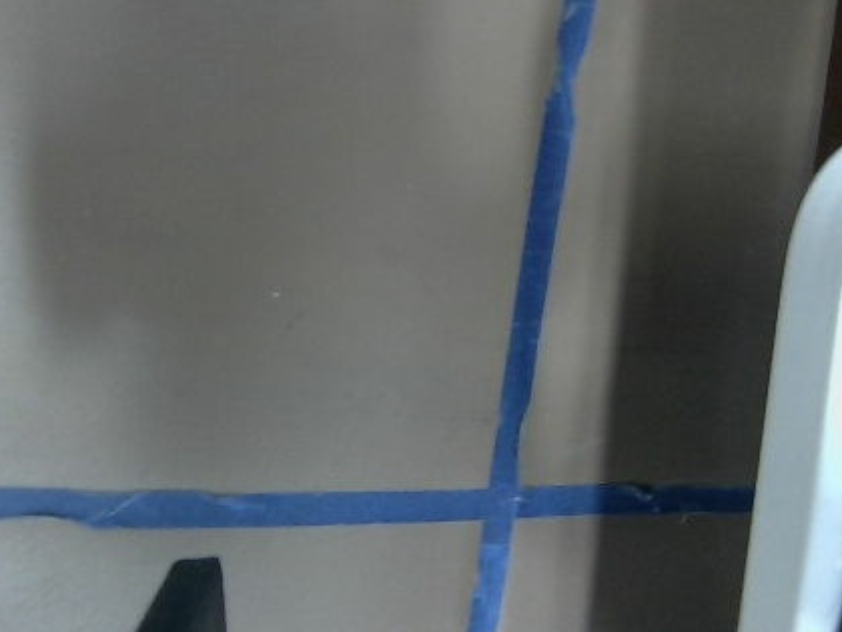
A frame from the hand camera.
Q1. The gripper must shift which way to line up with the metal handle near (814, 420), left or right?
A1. Right!

